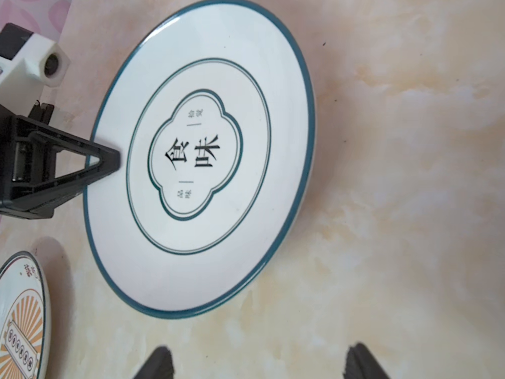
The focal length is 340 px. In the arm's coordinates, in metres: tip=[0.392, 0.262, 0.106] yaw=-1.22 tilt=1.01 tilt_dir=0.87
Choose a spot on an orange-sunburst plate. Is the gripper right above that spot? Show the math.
Orange-sunburst plate: at (12, 360)
Going straight down, the gripper lands at: (371, 339)
Error right in the image: about -0.413 m
Error up in the image: about -0.037 m
Image right, in the arm's axes = (cos(yaw), sin(yaw)) = (cos(-1.22), sin(-1.22)) = (0.344, -0.939)
Image up, in the arm's axes = (-sin(yaw), cos(yaw)) = (0.939, 0.344)
Move = error right * image right + error up * image up = -0.413 * (0.344, -0.939) + (-0.037) * (0.939, 0.344) = (-0.177, 0.375) m
Goal = tip + move = (0.392, 0.262) + (-0.177, 0.375) = (0.215, 0.637) m
Length of the move = sqrt((-0.177)^2 + 0.375^2) = 0.415 m
Lined up (within 0.02 m)? 0.415 >= 0.02, so no
